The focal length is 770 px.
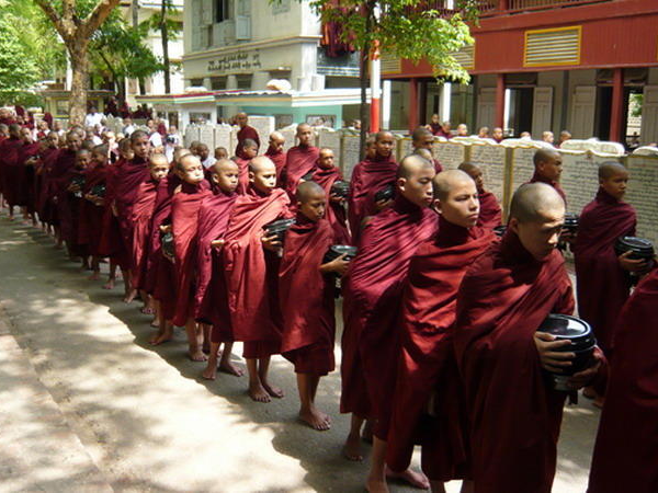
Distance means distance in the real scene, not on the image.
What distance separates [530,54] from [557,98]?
8.33ft

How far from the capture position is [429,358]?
362cm

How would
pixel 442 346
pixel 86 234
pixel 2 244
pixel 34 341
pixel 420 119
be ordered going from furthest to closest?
pixel 420 119
pixel 2 244
pixel 86 234
pixel 34 341
pixel 442 346

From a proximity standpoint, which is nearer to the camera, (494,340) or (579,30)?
(494,340)

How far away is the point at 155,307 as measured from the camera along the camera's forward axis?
7.56 m

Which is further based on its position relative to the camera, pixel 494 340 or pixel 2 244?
pixel 2 244

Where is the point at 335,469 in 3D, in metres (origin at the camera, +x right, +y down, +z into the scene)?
(0.04, 1.33, 4.58)

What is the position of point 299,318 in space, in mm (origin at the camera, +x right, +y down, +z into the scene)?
(-183, 450, 4825)

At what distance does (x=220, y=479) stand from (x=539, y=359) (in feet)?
7.38

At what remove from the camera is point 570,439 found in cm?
503

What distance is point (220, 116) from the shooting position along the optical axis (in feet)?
74.5

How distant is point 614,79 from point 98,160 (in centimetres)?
1136

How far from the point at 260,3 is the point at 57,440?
25.7 meters

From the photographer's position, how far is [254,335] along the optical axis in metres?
5.37

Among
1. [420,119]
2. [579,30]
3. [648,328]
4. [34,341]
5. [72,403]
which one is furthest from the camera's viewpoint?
[420,119]

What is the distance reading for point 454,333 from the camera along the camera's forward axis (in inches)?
133

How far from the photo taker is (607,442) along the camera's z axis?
302 cm

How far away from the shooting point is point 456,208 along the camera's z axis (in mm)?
3567

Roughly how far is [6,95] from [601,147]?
2166 centimetres

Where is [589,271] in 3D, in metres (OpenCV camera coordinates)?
(1.87, 0.18, 5.60)

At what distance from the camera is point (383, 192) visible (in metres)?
6.90

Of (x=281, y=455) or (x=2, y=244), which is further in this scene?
(x=2, y=244)

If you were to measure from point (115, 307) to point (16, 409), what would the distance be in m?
3.35
